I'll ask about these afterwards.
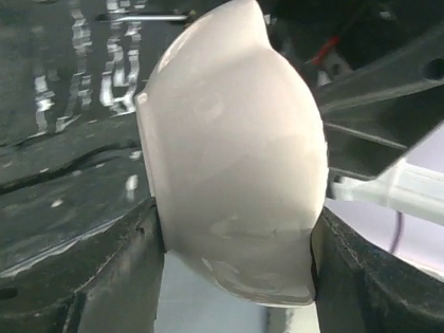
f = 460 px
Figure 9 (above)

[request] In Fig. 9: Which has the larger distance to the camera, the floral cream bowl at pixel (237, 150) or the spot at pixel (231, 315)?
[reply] The spot at pixel (231, 315)
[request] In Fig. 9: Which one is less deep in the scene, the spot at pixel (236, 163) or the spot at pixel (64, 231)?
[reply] The spot at pixel (236, 163)
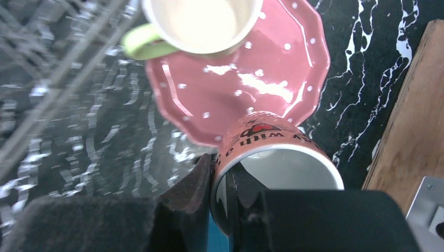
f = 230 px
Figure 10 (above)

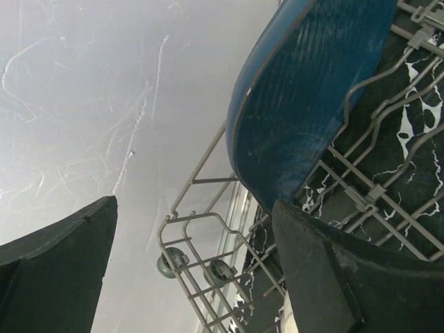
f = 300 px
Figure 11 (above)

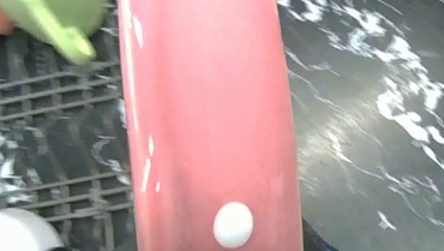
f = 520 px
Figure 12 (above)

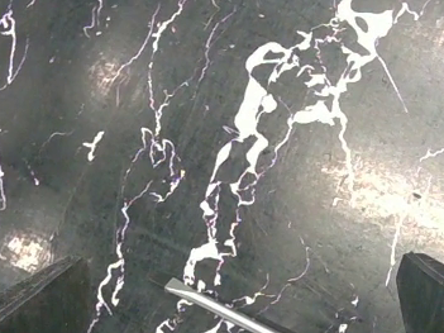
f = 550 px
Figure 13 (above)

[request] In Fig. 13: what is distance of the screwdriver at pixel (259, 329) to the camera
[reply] Approx. 24.1 cm
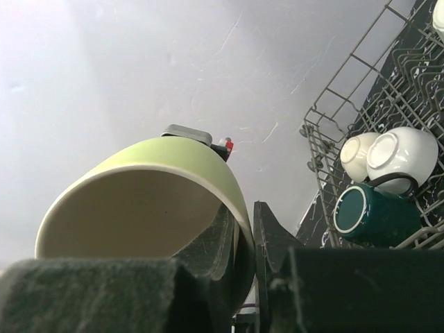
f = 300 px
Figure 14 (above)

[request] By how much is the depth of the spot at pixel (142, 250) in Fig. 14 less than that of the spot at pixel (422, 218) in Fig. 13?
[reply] 7.8 cm
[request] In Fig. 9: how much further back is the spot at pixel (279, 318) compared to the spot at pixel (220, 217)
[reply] Approx. 87.1 cm
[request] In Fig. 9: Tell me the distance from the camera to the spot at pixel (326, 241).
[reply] Approx. 11.0 cm
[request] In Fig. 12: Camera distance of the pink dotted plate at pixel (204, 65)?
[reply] Approx. 7.5 cm
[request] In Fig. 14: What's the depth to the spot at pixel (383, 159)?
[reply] Approx. 42.1 cm
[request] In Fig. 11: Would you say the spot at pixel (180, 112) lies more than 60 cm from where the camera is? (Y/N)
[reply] N
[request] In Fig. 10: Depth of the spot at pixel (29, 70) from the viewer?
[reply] Approx. 27.1 cm
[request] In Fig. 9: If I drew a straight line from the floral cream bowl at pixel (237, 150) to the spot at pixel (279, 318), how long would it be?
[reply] Approx. 94.5 cm
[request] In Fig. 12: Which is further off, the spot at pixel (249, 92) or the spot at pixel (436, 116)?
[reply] The spot at pixel (436, 116)
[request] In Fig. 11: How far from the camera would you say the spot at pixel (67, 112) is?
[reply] Approx. 23.5 cm
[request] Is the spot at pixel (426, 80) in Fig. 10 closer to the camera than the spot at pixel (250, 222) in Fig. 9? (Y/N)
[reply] N
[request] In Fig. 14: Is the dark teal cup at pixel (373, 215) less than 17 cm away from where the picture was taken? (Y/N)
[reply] N
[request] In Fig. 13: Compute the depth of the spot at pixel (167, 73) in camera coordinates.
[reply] Approx. 28.6 cm
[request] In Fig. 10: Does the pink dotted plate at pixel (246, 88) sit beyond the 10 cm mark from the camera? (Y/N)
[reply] Y
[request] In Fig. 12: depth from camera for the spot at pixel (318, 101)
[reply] Approx. 45.2 cm
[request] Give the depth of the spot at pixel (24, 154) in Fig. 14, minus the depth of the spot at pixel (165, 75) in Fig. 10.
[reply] 42.9 cm
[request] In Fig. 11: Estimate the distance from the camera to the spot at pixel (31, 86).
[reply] Approx. 21.2 cm
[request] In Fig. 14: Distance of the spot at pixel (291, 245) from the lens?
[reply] Approx. 8.8 cm
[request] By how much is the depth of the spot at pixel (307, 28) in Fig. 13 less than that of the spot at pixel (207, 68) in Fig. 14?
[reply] 38.3 cm
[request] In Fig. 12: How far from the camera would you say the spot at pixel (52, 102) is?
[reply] Approx. 48.5 cm
